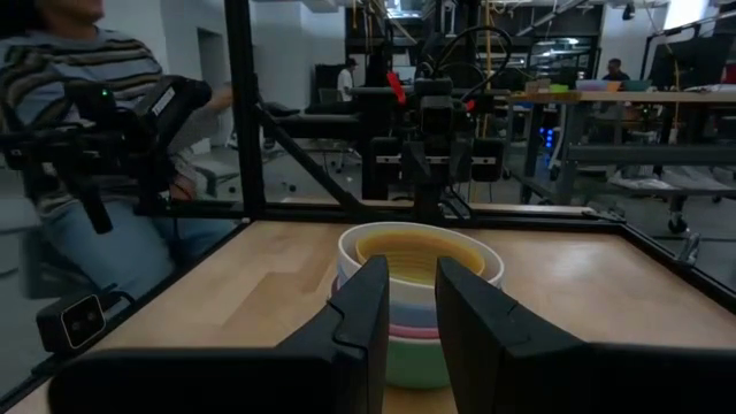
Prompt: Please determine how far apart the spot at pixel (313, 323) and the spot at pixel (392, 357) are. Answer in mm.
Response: 249

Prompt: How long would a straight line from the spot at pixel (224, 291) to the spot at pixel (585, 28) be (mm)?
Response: 5844

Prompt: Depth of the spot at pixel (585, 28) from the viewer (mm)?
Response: 4841

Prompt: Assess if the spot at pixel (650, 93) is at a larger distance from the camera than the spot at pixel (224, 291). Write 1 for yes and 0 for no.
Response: 1

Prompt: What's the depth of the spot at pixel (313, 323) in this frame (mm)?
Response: 67

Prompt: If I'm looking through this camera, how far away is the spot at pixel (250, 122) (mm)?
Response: 739

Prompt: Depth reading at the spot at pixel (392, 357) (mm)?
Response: 295

